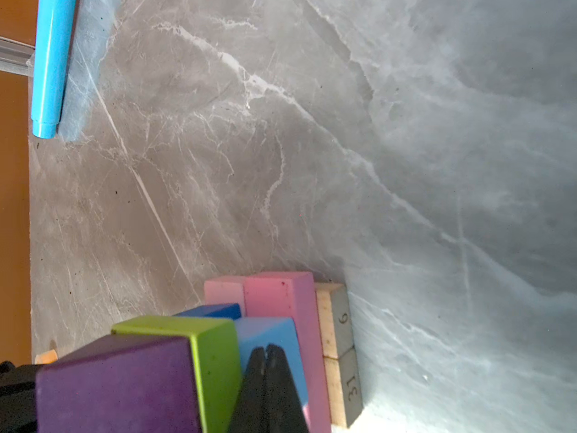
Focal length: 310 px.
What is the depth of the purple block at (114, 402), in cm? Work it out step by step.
Physical span ≈ 4.2 cm
Edges: (37, 407), (197, 398)
Apparent span = √((197 − 37)² + (407 − 398)²) = 160 px
Distance from the camera = focal length × physical span / apparent span = 310 × 4.2 / 160 = 8.1 cm
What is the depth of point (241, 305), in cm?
13.8
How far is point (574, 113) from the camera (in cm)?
8.9
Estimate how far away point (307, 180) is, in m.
0.150
